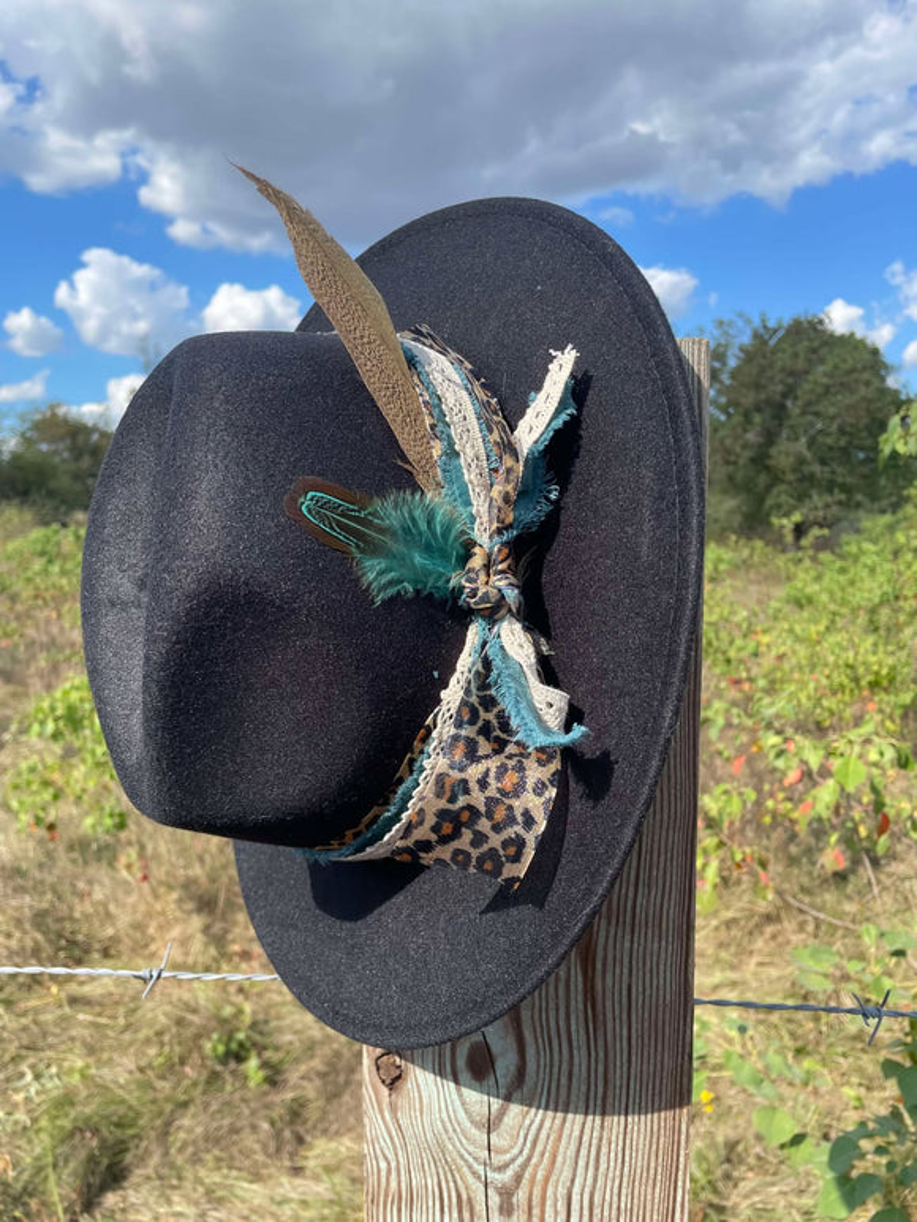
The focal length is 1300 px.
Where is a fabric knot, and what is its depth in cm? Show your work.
Position in the image: (490, 582)
Endpoints: (486, 547), (497, 618)
Size in the image = √((497 - 486)² + (618 - 547)²) = 72 px
Real size ≈ 3.0 cm
Depth = focal length · real size / size in the image = 1300 · 3.0 / 72 = 54.2 cm
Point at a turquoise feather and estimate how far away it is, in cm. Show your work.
Position in the image: (396, 541)
Endpoints: (299, 505), (464, 566)
Size in the image = √((464 - 299)² + (566 - 505)²) = 176 px
Real size ≈ 7.1 cm
Depth = focal length · real size / size in the image = 1300 · 7.1 / 176 = 52.4 cm
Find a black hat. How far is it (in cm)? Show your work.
Position in the image: (373, 669)
Endpoints: (354, 1036), (456, 207)
Size in the image = √((456 - 354)² + (1036 - 207)²) = 835 px
Real size ≈ 34.6 cm
Depth = focal length · real size / size in the image = 1300 · 34.6 / 835 = 53.9 cm
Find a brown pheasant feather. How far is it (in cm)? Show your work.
Position in the image: (359, 328)
Endpoints: (242, 166), (438, 486)
Size in the image = √((438 - 242)² + (486 - 166)²) = 375 px
Real size ≈ 15.3 cm
Depth = focal length · real size / size in the image = 1300 · 15.3 / 375 = 53.0 cm
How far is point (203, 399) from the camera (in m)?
0.524
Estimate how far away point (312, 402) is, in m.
0.535
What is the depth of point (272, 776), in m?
0.533
